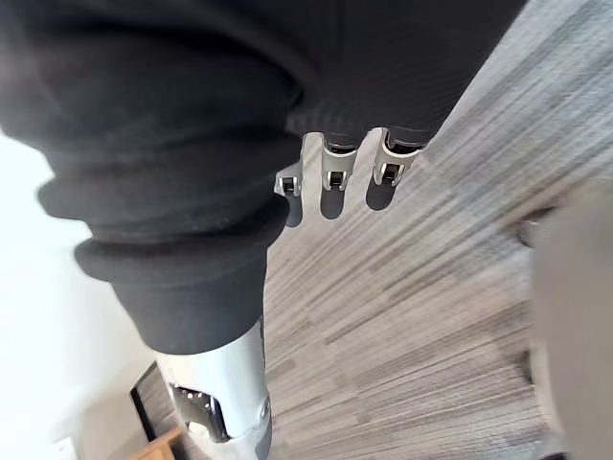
* **farther from viewpoint the spot at [138, 259] vs the spot at [449, 182]:** The spot at [449, 182].
* **the spot at [354, 401] camera depth:** 30.5 inches.
* **the spot at [230, 339] range from camera:** 2.9 inches.
* **the spot at [422, 141] to the spot at [260, 412] straight line:** 4.3 inches.
* **the spot at [422, 141] vs the spot at [335, 315] nearer:** The spot at [422, 141].
* **the spot at [260, 412] depth estimate:** 3.4 inches.
* **the spot at [230, 339] ↔ the spot at [354, 401] distance:** 32.6 inches.
